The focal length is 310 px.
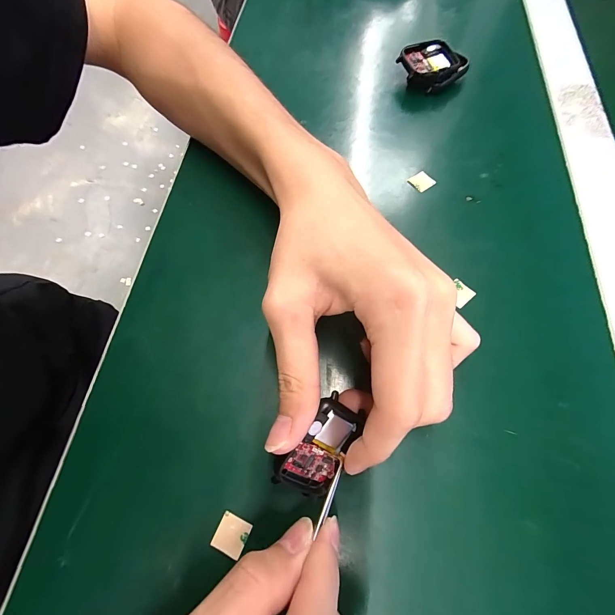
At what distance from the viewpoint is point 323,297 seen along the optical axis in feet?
0.471

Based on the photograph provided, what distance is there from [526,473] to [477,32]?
1.296 ft

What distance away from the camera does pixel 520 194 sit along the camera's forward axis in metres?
0.226

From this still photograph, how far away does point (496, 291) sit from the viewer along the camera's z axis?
0.197 meters

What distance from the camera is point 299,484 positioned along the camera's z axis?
15.0cm

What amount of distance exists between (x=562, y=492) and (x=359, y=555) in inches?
4.11

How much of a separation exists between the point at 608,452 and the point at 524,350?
0.197 feet

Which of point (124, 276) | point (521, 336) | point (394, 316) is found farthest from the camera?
point (124, 276)

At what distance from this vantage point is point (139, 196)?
3.964 feet

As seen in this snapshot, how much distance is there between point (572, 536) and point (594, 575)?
1.5cm

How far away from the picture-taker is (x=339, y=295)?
0.138 m

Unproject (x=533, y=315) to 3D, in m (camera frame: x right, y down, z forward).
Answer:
(0.136, 0.005, 0.189)

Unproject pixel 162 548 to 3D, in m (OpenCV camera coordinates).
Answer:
(-0.069, 0.115, 0.150)

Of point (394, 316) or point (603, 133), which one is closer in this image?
point (394, 316)

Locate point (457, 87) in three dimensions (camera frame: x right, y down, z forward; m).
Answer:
(0.133, -0.196, 0.278)

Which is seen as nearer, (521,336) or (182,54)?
(521,336)

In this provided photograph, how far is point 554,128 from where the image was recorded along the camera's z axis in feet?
0.838

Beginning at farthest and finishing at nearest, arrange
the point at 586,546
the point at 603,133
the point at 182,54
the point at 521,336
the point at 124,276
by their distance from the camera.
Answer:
the point at 124,276
the point at 603,133
the point at 182,54
the point at 521,336
the point at 586,546

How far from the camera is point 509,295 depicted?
0.640 feet

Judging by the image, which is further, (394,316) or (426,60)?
(426,60)

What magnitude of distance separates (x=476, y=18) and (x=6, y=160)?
5.728 ft

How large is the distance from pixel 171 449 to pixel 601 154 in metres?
0.356

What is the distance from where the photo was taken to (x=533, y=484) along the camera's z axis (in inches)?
6.15
